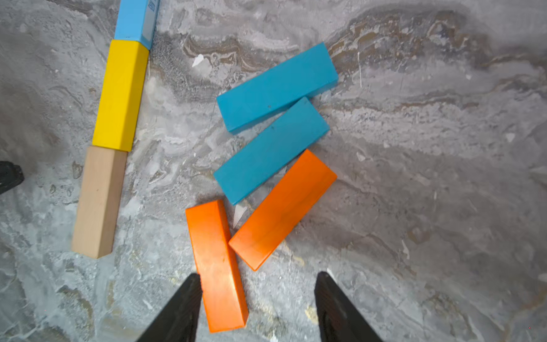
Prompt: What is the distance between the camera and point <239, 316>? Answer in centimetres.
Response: 15.4

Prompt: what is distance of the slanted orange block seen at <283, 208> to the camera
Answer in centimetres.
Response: 15.4

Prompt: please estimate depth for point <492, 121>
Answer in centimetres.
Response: 15.3

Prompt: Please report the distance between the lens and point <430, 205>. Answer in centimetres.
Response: 15.5

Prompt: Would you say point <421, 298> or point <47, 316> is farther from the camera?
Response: point <47, 316>

